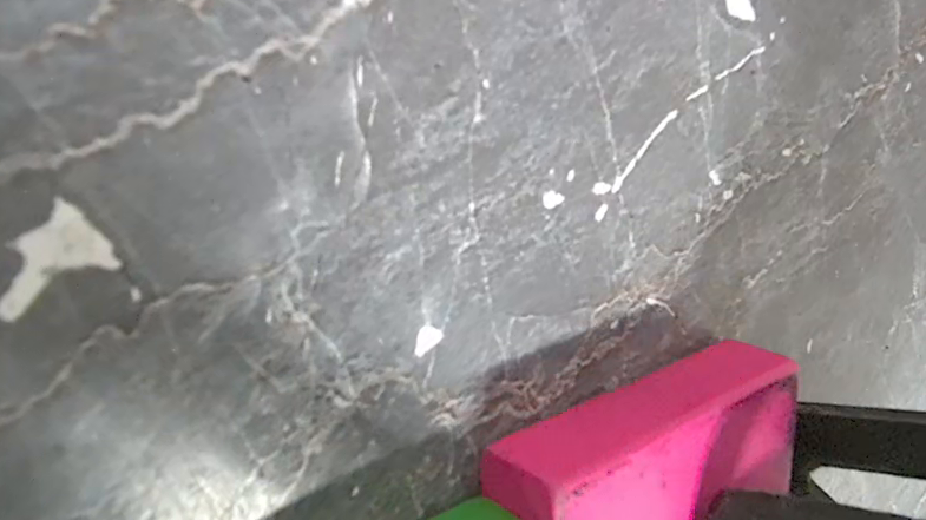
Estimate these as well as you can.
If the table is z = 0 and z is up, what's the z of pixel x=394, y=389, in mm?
0
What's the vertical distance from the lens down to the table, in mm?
74
